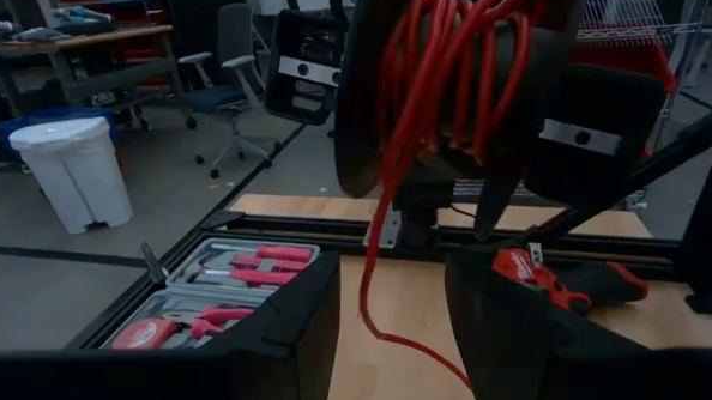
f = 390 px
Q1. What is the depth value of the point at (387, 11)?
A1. 7.4 cm

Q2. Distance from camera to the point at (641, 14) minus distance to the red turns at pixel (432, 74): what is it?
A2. 159.7 cm

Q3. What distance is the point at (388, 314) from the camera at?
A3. 49.7 cm

